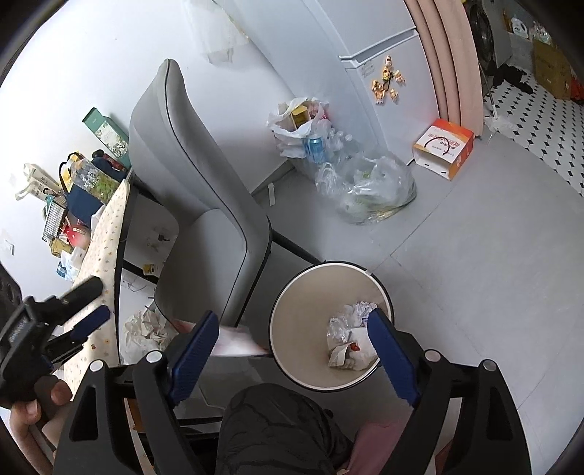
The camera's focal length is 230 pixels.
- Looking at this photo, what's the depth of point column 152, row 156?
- The camera is 22.6 inches from point column 152, row 156.
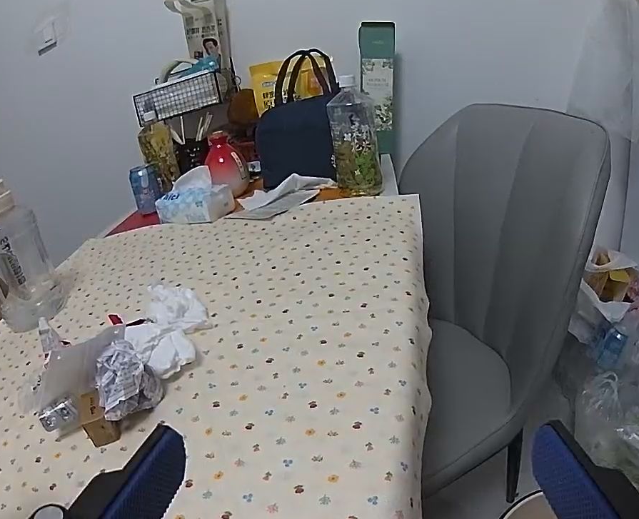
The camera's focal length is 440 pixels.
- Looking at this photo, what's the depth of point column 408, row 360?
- The camera is 15.7 inches from point column 408, row 360.
